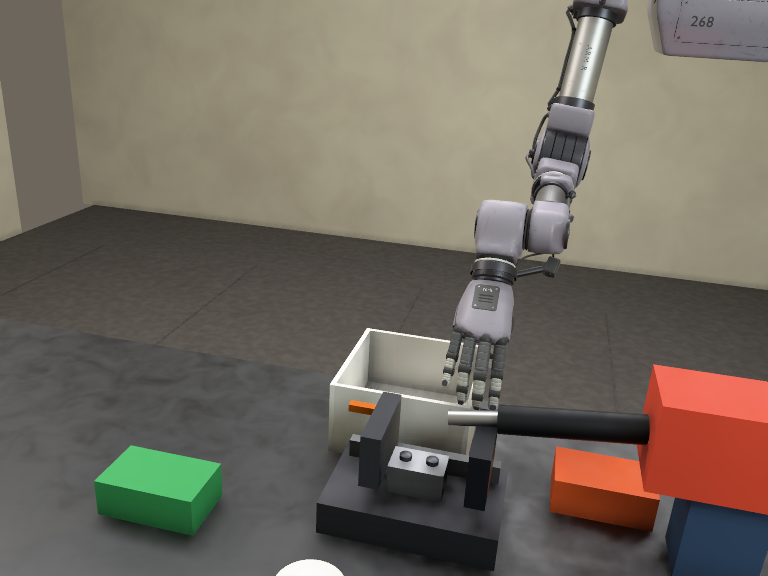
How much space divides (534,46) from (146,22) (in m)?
2.493

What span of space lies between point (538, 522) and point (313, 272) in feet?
10.806

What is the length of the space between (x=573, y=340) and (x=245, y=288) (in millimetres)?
1738

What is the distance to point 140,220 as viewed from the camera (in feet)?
16.062

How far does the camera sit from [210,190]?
492.5 centimetres

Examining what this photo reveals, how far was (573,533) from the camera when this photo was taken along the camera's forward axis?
2.951 feet

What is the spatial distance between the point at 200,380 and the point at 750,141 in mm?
3797

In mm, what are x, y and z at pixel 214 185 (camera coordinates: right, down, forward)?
(-1173, -709, 4904)

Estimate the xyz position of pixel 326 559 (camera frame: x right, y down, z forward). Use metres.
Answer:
(-0.068, 0.320, 0.835)

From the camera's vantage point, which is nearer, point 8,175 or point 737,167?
point 737,167

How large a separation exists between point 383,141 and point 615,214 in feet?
4.942

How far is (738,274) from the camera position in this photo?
4265 millimetres

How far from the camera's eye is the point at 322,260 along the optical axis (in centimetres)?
432.9

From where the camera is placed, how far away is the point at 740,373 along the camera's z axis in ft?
10.537

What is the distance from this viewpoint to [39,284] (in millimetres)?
3747

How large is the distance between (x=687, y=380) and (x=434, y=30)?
3765 millimetres

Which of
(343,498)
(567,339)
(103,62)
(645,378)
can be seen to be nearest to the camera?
(343,498)

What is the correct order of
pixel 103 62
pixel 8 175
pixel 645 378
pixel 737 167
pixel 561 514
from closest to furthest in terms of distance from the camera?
pixel 561 514 < pixel 645 378 < pixel 737 167 < pixel 8 175 < pixel 103 62

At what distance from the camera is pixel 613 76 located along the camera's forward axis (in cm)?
405.3

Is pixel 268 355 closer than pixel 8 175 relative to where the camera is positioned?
Yes

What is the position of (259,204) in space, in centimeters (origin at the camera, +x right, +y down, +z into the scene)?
(-85.6, -57.4, 487.2)

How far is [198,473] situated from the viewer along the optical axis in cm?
89.3

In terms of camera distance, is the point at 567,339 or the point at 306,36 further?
the point at 306,36
